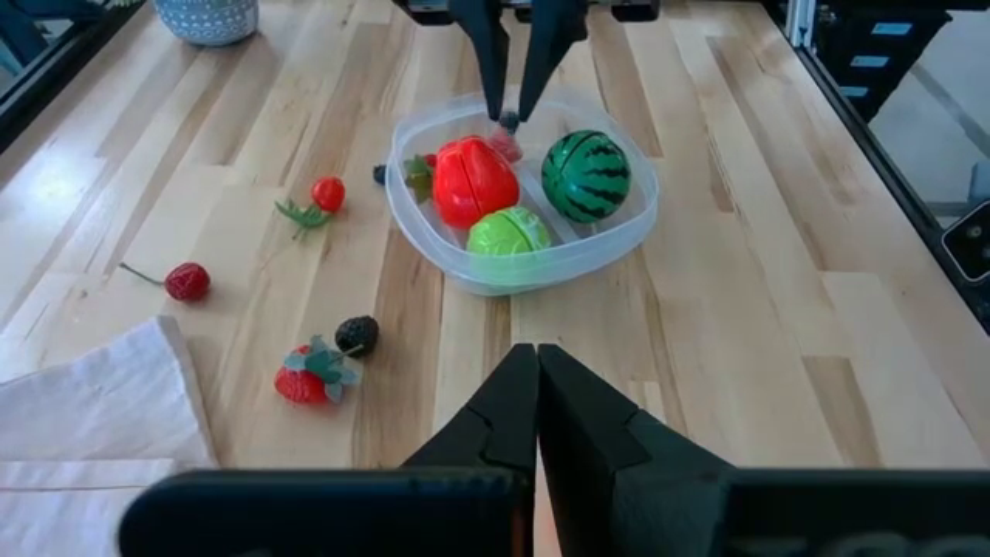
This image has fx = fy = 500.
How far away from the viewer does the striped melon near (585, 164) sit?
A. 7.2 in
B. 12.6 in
B

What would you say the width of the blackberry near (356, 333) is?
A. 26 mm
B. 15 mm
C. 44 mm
A

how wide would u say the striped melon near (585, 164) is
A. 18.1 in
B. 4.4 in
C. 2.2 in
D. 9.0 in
C

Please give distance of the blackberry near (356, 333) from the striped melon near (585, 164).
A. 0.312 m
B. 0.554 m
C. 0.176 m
C

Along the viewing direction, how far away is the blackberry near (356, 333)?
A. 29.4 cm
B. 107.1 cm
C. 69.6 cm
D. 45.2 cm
A

